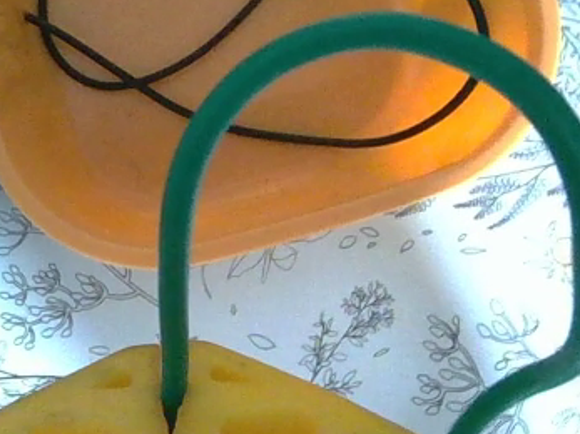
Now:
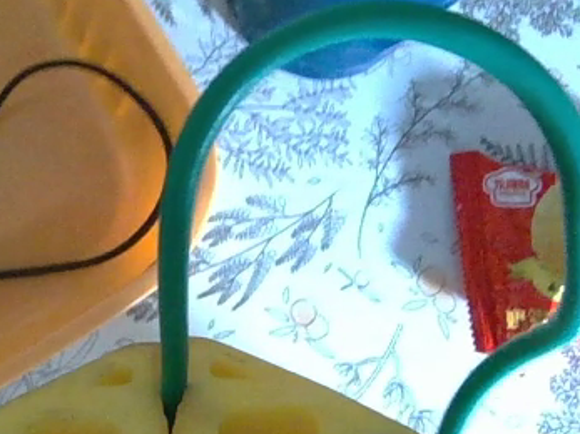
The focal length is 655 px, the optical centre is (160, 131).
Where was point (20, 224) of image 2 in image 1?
[291, 88]
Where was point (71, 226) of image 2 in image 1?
[341, 102]
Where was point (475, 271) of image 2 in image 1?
out of view
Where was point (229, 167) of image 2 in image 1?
hidden
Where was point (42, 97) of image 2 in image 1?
out of view
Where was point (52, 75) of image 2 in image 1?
out of view
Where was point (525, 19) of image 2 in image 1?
out of view
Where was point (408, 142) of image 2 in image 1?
out of view
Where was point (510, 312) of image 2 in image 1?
out of view
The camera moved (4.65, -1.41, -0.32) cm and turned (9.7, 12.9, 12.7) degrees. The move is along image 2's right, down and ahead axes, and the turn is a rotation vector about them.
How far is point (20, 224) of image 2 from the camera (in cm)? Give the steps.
Same point in image 1: (291, 88)
Lens distortion: small
With the camera's turn undone = (291, 88) rotated by (-9.7, -12.9, -12.7) degrees = (143, 187)
Parallax in x = 143 - 20 = 123 px
Pixels from centre = 143 - 160 = -17 px
Depth = (focal length * move right - pixels from centre * move ahead) / parallax = (655 * 4.65 - (-17) * (-0.32)) / 123 = (3045.75 - 5.44) / 123 = 3040.31 / 123 = 24.7 cm
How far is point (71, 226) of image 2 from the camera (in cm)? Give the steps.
Same point in image 1: (341, 102)
Lens distortion: small
With the camera's turn undone = (341, 102) rotated by (-9.7, -12.9, -12.7) degrees = (192, 190)
Parallax in x = 192 - 71 = 121 px
Pixels from centre = 192 - 160 = 32 px
Depth = (focal length * move right - pixels from centre * move ahead) / parallax = (655 * 4.65 - 32 * (-0.32)) / 121 = (3045.75 - (-10.24)) / 121 = 3055.99 / 121 = 25.3 cm
